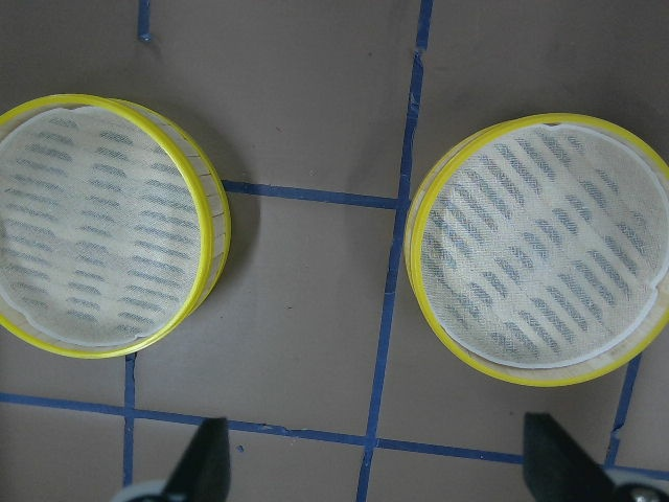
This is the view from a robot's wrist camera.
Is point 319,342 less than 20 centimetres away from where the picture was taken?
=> no
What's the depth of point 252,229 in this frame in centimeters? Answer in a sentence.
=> Its depth is about 45 centimetres.
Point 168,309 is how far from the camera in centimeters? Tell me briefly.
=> Roughly 44 centimetres from the viewpoint.
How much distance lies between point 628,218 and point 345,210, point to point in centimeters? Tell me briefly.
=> 24 centimetres or so.
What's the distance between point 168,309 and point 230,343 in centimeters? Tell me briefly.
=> Around 7 centimetres, point to point.
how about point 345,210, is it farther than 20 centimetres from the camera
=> yes
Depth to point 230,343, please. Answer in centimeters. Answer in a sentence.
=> Point 230,343 sits about 47 centimetres away.
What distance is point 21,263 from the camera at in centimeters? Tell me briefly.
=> Estimated at 44 centimetres.
